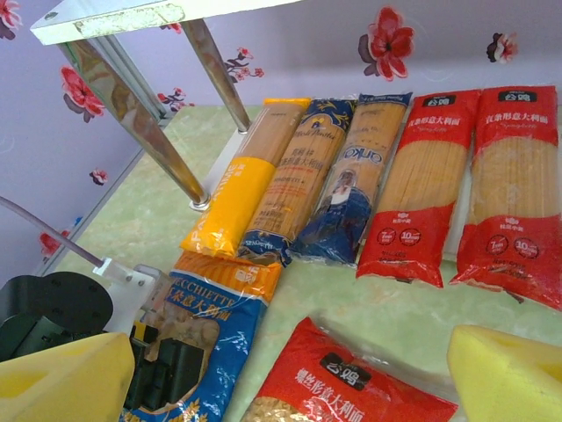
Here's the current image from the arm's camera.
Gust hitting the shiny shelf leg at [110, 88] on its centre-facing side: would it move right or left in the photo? left
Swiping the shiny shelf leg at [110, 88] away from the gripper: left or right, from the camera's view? left
